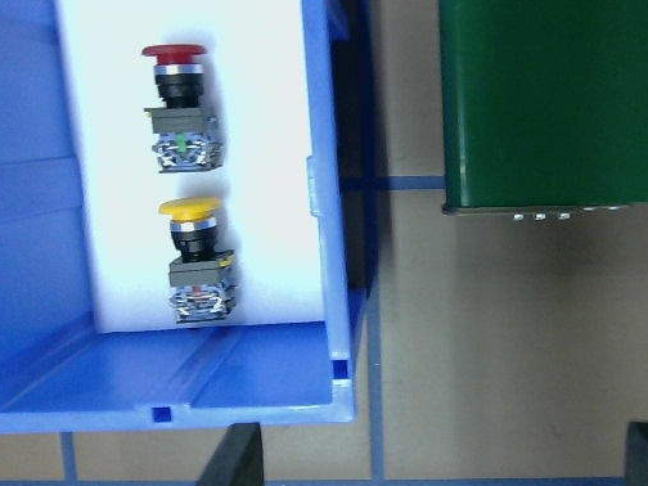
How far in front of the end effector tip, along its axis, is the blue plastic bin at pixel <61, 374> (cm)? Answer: 18.7 centimetres
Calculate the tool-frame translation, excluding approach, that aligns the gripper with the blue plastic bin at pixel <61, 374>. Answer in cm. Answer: 21.8 centimetres left and 5.7 centimetres down
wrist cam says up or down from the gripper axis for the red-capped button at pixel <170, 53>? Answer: up
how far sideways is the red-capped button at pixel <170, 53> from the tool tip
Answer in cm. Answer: 15.2 centimetres left
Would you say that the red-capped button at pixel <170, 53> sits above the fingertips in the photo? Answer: yes
